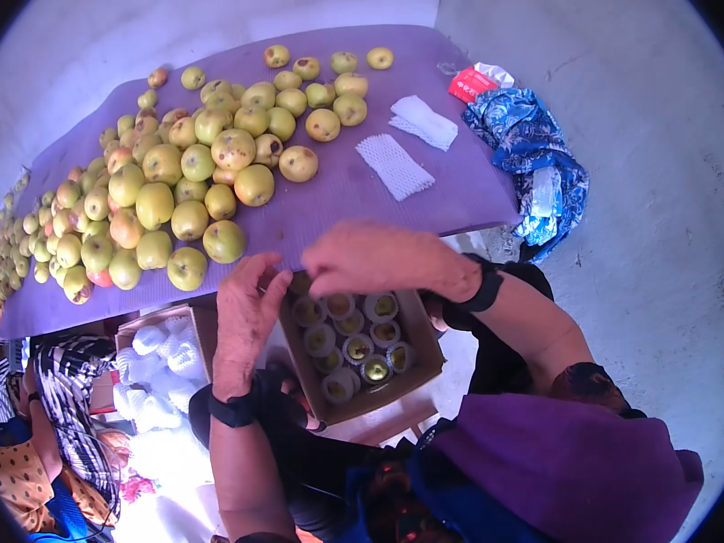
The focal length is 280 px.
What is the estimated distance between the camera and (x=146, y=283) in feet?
1.194

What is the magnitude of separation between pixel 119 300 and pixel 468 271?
546mm

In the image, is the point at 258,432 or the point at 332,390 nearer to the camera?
the point at 258,432

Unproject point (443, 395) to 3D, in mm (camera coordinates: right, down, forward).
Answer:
(238, 362, 728)

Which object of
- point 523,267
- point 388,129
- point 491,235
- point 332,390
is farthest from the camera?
point 491,235

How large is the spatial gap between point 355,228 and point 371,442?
661 mm

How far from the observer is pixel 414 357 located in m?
0.694

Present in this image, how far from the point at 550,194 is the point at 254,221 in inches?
19.67

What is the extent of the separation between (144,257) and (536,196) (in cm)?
64.3

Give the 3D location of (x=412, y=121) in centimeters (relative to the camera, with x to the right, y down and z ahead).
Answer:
(9.4, -27.8, 45.6)

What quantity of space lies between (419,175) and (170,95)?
751mm

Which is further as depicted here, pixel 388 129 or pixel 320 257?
pixel 388 129

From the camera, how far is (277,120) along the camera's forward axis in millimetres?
412

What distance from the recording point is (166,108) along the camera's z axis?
20.15 inches

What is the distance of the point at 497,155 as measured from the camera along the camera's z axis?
447 millimetres

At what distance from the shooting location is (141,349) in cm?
45.8

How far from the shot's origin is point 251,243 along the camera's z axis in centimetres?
39.7

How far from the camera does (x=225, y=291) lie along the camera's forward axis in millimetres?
266

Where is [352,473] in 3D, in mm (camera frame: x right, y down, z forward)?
(-12, 291, 324)

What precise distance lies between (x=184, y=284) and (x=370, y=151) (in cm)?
35.9

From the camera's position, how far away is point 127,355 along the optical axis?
464 mm

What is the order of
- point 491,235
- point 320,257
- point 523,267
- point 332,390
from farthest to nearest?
point 491,235, point 332,390, point 523,267, point 320,257
